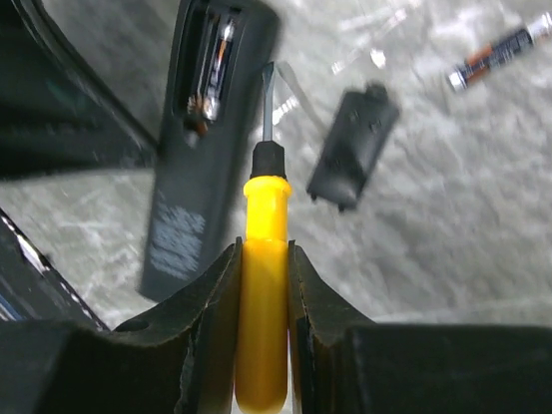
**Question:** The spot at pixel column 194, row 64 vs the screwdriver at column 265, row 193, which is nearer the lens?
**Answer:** screwdriver at column 265, row 193

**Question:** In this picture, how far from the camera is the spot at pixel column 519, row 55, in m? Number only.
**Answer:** 0.166

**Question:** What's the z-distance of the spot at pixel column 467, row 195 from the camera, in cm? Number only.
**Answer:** 19.2

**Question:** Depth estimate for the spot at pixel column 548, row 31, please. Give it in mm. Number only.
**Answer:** 161

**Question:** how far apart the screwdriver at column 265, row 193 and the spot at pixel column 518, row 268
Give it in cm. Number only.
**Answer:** 14.2

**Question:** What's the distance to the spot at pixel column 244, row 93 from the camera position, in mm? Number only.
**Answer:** 187

